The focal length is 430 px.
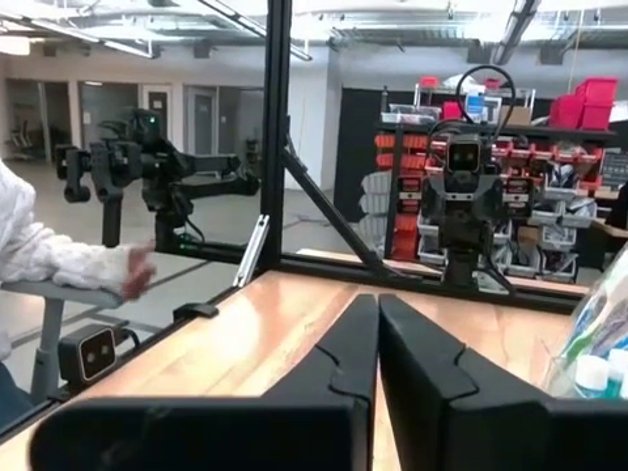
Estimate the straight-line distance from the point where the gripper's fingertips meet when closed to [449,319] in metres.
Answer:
0.57

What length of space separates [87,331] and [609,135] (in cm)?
226.5

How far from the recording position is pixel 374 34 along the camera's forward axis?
4.62 meters

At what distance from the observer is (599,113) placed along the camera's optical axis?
6.339 feet

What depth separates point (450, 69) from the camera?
4543mm

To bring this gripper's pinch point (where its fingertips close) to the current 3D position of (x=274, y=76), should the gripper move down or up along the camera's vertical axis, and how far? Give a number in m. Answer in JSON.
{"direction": "up", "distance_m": 0.299}

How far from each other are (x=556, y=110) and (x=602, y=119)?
0.21 m

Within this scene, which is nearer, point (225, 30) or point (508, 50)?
point (508, 50)

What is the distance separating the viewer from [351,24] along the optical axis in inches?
182.01

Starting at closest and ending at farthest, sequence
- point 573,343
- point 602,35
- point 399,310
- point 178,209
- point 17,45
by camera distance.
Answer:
point 399,310 < point 573,343 < point 178,209 < point 602,35 < point 17,45

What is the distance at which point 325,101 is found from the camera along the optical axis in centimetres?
491.7

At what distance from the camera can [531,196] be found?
1.822 feet

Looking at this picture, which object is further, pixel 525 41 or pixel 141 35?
pixel 141 35

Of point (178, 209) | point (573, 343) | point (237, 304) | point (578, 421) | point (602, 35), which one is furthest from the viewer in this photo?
point (602, 35)

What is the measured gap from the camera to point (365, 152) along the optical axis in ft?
13.55

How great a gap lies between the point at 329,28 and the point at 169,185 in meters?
4.47

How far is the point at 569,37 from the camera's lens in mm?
4144

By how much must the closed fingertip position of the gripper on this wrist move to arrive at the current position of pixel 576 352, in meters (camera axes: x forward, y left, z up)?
(0.253, -0.217, -0.085)

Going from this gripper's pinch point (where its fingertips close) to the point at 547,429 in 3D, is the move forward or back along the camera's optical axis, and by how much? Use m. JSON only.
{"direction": "back", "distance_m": 0.074}

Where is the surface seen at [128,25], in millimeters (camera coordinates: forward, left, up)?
(4847, 2083, 2367)

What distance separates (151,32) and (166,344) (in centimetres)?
521.6

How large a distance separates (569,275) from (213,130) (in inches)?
157.81

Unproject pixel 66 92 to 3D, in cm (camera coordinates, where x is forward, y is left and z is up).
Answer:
(490.8, 280.8, 162.5)

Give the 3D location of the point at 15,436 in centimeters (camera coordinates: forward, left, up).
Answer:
(36.2, 24.9, -16.8)

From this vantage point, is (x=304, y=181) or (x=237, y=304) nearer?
(x=237, y=304)

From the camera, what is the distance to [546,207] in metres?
2.06

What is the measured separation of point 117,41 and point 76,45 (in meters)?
0.43
